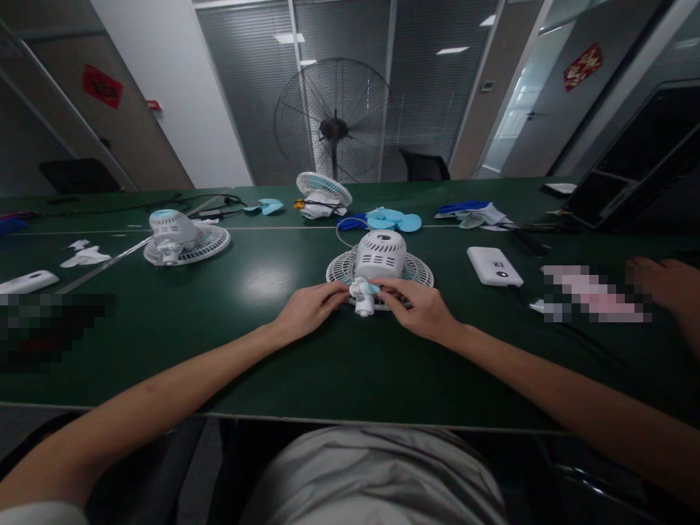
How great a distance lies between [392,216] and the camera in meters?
0.735

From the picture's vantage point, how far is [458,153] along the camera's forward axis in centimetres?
281.7

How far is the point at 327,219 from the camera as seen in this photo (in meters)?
0.808

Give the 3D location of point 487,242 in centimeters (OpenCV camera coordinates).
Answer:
(37.8, -7.3, 66.1)

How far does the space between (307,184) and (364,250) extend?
0.514 metres

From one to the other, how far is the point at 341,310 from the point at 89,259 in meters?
0.757

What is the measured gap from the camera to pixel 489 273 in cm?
49.9

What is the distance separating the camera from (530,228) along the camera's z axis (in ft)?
2.400

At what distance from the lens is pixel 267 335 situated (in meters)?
0.316

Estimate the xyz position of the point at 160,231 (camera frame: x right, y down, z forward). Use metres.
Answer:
(-0.462, -0.099, 0.510)

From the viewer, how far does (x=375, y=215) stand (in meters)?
0.742

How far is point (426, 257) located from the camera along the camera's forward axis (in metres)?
0.588

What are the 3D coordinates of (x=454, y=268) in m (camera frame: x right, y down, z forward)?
(0.240, 0.019, 0.550)

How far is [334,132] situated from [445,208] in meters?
1.117

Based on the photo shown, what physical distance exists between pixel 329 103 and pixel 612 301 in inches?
63.54

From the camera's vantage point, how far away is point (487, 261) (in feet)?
1.749
